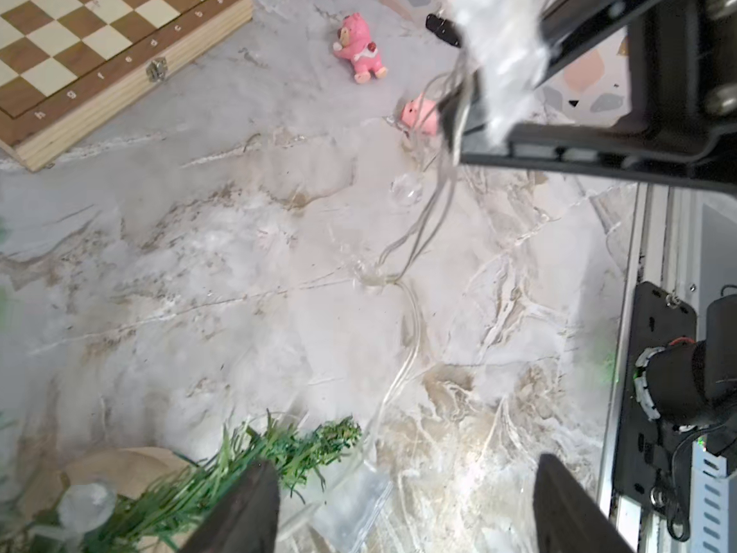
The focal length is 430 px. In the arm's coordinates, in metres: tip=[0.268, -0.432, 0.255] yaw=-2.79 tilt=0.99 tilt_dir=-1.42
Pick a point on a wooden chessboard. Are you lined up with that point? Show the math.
Wooden chessboard: pixel (40, 55)
Where the gripper would land if lowered straight down: (307, 480)
Offset right in the image: about -0.232 m
Offset up in the image: about 0.266 m
Image right, in the arm's axes = (cos(yaw), sin(yaw)) = (cos(-2.79), sin(-2.79)) = (-0.939, -0.344)
Image up, in the arm's axes = (-sin(yaw), cos(yaw)) = (0.344, -0.939)
Move = offset right * image right + offset up * image up = -0.232 * (-0.939, -0.344) + 0.266 * (0.344, -0.939) = (0.309, -0.170) m
Goal = tip + move = (0.268, -0.432) + (0.309, -0.170) = (0.577, -0.602) m
Distance to move = sqrt(0.309^2 + (-0.170)^2) = 0.353 m
Lined up (within 0.02 m)? 0.353 >= 0.02, so no
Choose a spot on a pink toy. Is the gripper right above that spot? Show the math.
Pink toy: pixel (353, 47)
Where the gripper would land if lowered straight down: (307, 480)
Offset right in the image: about 0.003 m
Offset up in the image: about 0.365 m
Image right, in the arm's axes = (cos(yaw), sin(yaw)) = (cos(-2.79), sin(-2.79)) = (-0.939, -0.344)
Image up, in the arm's axes = (-sin(yaw), cos(yaw)) = (0.344, -0.939)
Move = offset right * image right + offset up * image up = 0.003 * (-0.939, -0.344) + 0.365 * (0.344, -0.939) = (0.123, -0.344) m
Goal = tip + move = (0.268, -0.432) + (0.123, -0.344) = (0.391, -0.776) m
Distance to move = sqrt(0.123^2 + (-0.344)^2) = 0.365 m
Lined up (within 0.02 m)? 0.365 >= 0.02, so no
